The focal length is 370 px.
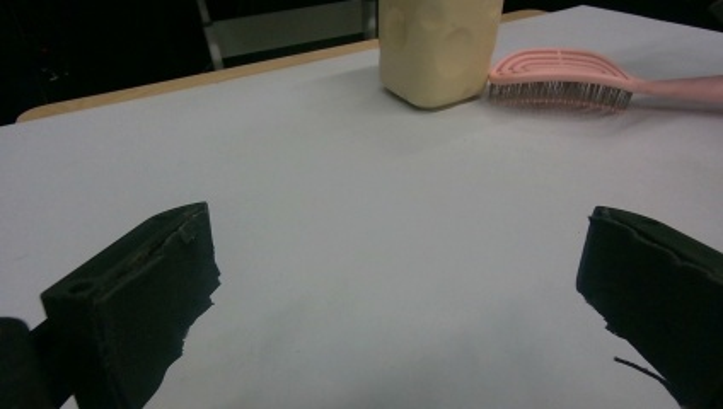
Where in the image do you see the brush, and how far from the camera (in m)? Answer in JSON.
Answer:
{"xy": [563, 79], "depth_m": 0.306}

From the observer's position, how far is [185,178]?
261 mm

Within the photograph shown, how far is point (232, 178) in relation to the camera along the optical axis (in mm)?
259

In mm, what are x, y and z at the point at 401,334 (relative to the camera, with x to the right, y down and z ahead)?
(18, 57, 163)

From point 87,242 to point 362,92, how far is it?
0.26m

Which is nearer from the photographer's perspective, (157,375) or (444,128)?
(157,375)

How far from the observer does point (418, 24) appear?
28.1 cm

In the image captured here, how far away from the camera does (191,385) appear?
0.15 metres

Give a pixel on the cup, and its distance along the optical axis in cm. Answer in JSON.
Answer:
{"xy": [437, 46], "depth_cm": 28.8}

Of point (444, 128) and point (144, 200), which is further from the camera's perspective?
point (444, 128)

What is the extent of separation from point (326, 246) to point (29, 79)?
147.5 cm

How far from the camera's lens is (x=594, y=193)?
0.769 ft

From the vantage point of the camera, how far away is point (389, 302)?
0.579 feet

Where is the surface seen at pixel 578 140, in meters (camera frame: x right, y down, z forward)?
(0.168, -0.050, 0.284)

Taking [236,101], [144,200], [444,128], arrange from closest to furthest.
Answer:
[144,200], [444,128], [236,101]

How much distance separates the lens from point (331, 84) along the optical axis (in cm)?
38.5

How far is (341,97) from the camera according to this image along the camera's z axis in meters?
0.36

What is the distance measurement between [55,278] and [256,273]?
0.350 feet

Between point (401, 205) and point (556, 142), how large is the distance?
144 millimetres
